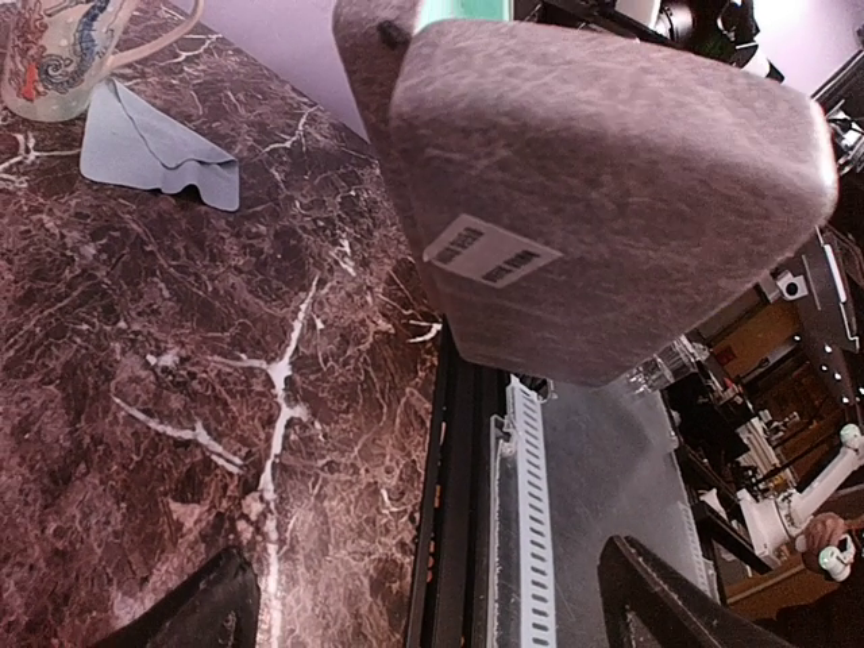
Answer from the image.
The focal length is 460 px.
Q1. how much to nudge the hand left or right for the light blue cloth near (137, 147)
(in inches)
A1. Left by 8.3 inches.

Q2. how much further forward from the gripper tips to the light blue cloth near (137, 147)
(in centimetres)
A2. 24.3 centimetres.

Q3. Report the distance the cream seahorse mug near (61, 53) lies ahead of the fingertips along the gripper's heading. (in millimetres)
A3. 181 millimetres.

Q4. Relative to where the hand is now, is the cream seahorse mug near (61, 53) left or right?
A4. Left.

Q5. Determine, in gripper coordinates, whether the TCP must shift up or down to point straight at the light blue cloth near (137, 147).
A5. Up.

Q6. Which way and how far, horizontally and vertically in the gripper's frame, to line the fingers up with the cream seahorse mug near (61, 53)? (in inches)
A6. Left by 8.9 inches / up by 6.4 inches.

